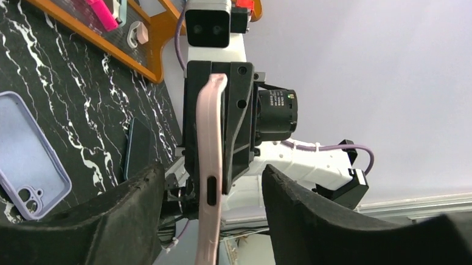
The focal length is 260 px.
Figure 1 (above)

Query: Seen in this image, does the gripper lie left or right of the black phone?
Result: right
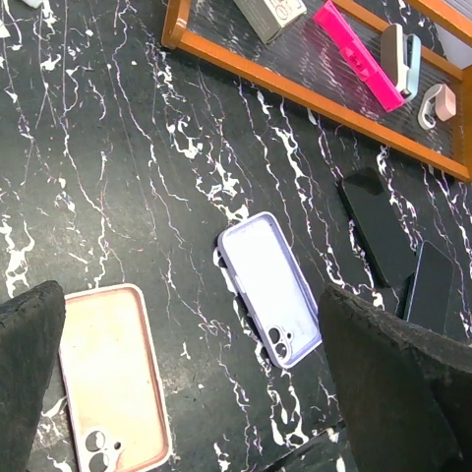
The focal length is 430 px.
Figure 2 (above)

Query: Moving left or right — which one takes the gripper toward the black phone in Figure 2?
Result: right
